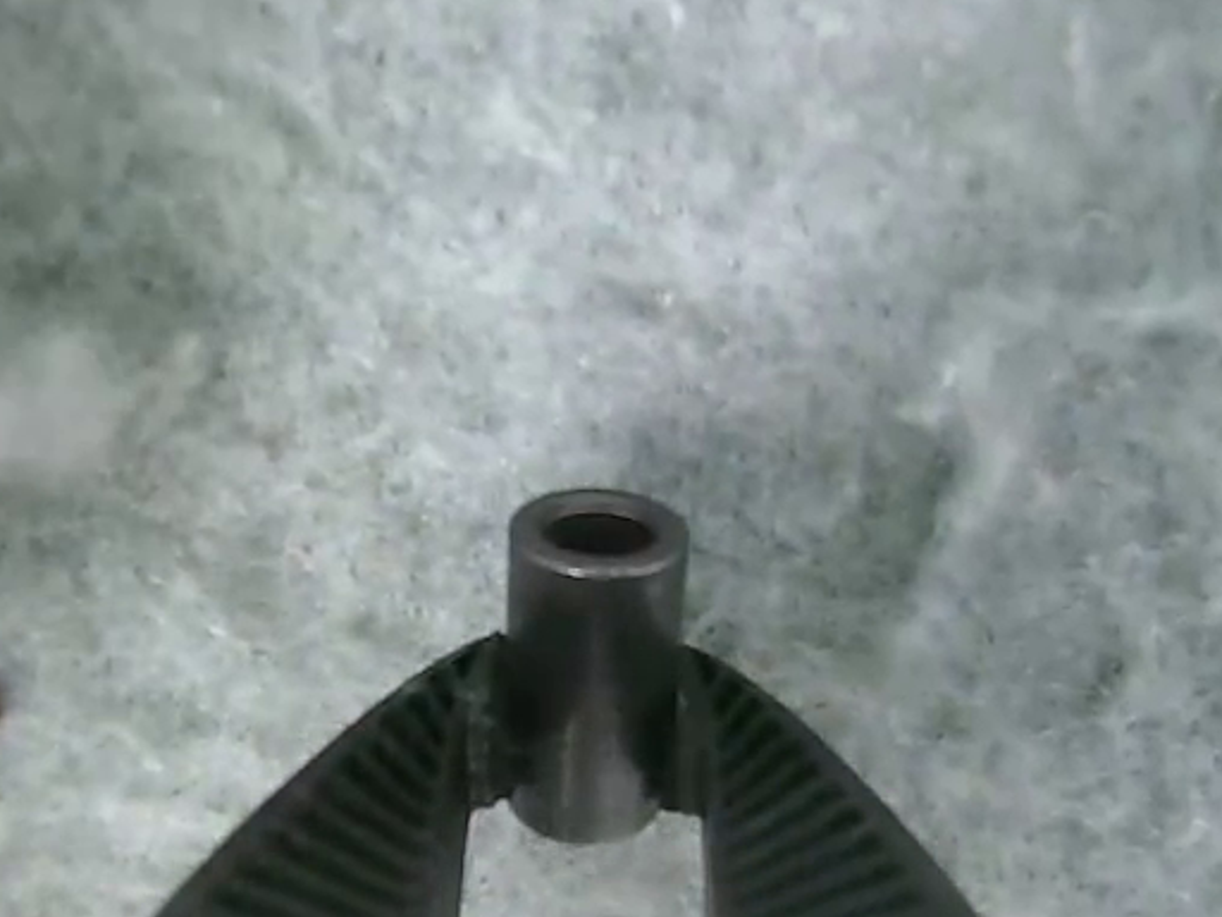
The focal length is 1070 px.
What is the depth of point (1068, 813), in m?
0.145
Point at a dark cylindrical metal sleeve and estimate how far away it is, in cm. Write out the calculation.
Location: (597, 555)
Endpoints: (582, 842), (602, 489)
Size in the image = √((602 - 582)² + (842 - 489)²) = 354 px
Real size ≈ 3.9 cm
Depth = focal length · real size / size in the image = 1070 · 3.9 / 354 = 11.8 cm
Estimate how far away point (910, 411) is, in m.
0.138
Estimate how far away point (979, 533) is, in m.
0.140
